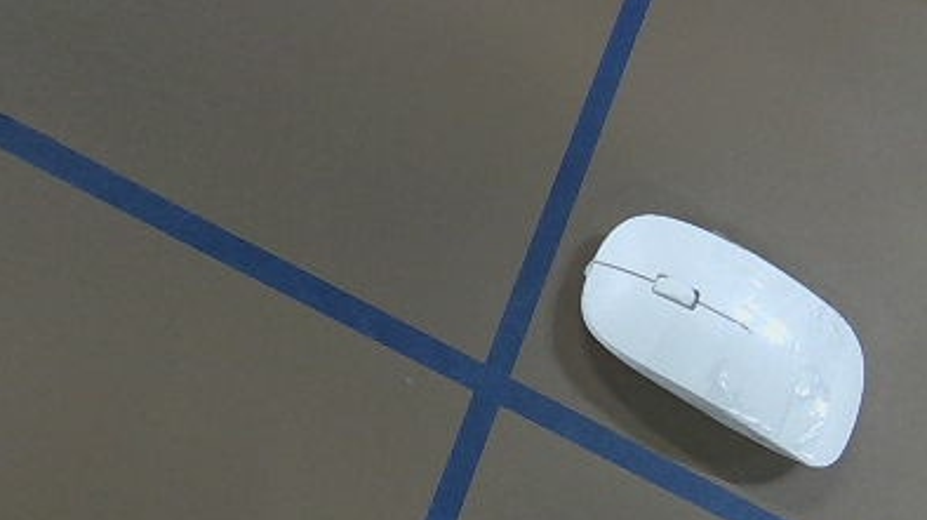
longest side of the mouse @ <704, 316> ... 11 cm
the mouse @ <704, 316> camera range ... 37 cm
